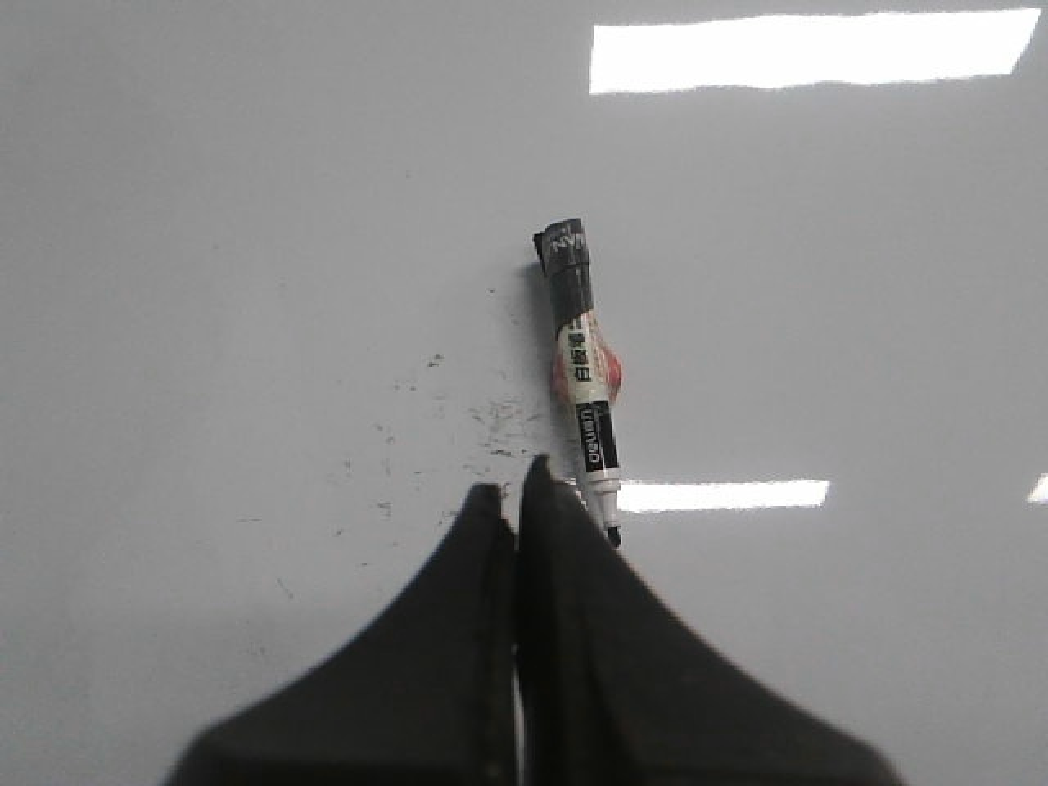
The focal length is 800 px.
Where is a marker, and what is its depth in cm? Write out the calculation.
Position in the image: (587, 372)
Opposite edges: (556, 388), (619, 379)
Apparent span = √((619 − 556)² + (388 − 379)²) = 64 px
Real span ≈ 2.8 cm
Distance from the camera = focal length × real span ÷ apparent span = 800 × 2.8 ÷ 64 = 35.0 cm
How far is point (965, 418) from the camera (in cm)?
35.6
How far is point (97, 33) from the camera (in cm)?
38.4
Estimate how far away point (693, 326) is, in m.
0.36
